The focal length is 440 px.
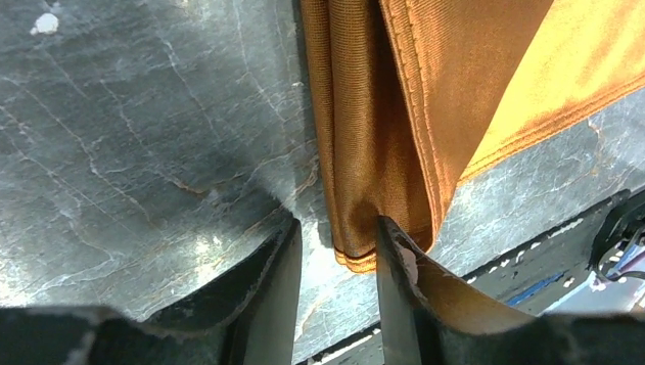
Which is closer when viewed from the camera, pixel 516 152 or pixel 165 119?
pixel 165 119

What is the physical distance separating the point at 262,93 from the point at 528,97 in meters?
0.13

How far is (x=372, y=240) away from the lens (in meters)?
0.16

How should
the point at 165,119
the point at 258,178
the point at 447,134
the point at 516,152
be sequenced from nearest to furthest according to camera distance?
the point at 165,119 → the point at 258,178 → the point at 447,134 → the point at 516,152

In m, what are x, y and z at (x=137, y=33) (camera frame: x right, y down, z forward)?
(-0.038, -0.031, 0.092)

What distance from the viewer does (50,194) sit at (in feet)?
0.33

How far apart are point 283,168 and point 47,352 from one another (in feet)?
0.34

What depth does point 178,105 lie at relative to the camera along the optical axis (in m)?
0.11

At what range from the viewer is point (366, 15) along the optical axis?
0.11 meters

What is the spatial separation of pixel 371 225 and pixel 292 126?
2.03 inches

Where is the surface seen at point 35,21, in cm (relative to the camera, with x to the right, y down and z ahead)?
(-5.3, -3.0, 8.2)

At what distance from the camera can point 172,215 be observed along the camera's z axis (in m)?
0.12

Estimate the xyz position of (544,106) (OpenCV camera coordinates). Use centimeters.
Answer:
(10.3, -3.5, 20.0)

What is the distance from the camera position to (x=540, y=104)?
0.643 ft

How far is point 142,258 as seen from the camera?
0.12 metres

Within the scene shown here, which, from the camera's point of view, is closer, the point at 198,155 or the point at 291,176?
the point at 198,155

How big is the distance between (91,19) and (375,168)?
0.290ft

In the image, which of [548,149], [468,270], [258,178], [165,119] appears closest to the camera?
[165,119]

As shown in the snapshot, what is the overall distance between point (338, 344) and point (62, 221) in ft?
0.49

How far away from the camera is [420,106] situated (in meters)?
0.14

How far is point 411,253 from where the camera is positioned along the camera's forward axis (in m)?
0.11

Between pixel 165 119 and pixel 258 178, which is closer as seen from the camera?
pixel 165 119
